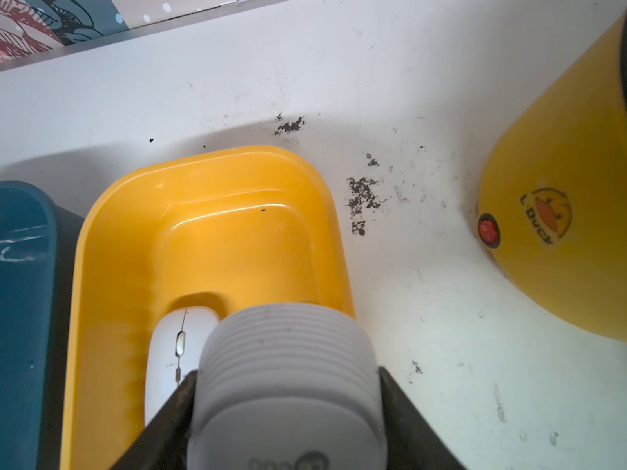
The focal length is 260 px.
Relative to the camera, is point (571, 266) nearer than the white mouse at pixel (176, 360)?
yes
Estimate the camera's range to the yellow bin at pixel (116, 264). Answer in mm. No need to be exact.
Somewhere near 171 mm.
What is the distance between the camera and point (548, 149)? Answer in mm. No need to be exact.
Its depth is about 146 mm.
